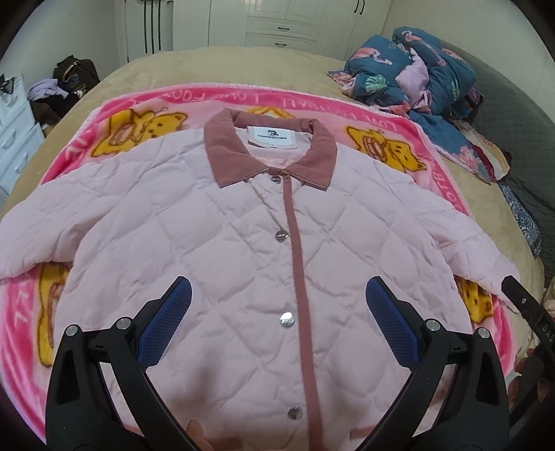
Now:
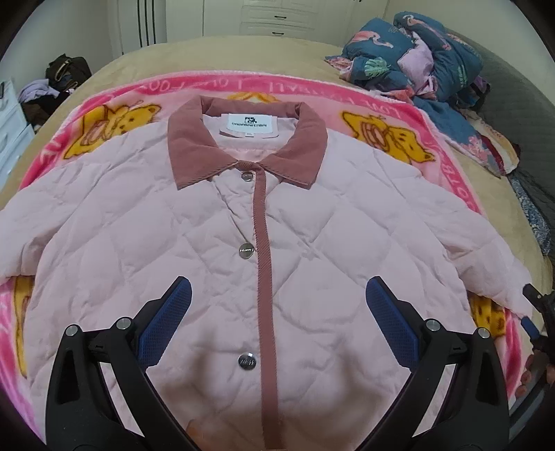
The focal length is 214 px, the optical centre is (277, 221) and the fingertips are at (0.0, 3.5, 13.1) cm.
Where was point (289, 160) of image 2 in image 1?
[309, 167]
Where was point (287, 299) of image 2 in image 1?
[314, 272]
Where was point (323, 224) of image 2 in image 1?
[337, 217]
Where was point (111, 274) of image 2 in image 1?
[162, 255]
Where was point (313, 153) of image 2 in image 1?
[327, 163]
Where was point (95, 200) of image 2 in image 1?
[142, 193]
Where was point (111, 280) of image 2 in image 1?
[163, 260]
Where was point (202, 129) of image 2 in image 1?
[235, 139]
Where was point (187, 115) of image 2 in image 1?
[221, 125]
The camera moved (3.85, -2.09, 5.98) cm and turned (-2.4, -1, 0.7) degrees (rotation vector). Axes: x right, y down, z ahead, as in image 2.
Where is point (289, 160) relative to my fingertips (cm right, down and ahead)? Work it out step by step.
Match in image 1: (309, 167)
Lens distortion: small
Corrected for the turn = (309, 167) rotated by (2.4, 1, -0.7) degrees = (312, 157)
Shift in x = 312 - 289 = 23 px
Pixels from centre = 312 - 277 = 35 px
Depth = (focal length · move right - pixels from centre · move ahead) / shift = (214 · 3.85 - 35 · 5.98) / 23 = (823.9 - 209.3) / 23 = 614.6 / 23 = 26.7 cm
Right of the camera ≈ 1.6 cm
Down from the camera ≈ -7.8 cm
Offset = (right, down, depth) - fingertips = (1.6, -7.8, 26.7) - (0.0, 3.5, 13.1) = (1.6, -11.3, 13.6) cm
If I closed now, would that point be between the fingertips? no
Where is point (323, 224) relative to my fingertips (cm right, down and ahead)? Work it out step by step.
Match in image 1: (337, 217)
Lens distortion: too large to triangulate
Depth ≈ 22.1 cm
Right of the camera = (x - centre x) · depth / focal length = (323 - 277) · 22.1 / 214 = 4.8 cm
Down from the camera = (y - centre y) · depth / focal length = (224 - 221) · 22.1 / 214 = 0.3 cm
Offset = (right, down, depth) - fingertips = (4.8, 0.3, 22.1) - (0.0, 3.5, 13.1) = (4.8, -3.2, 9.0) cm
If I closed now, would that point be between the fingertips? no
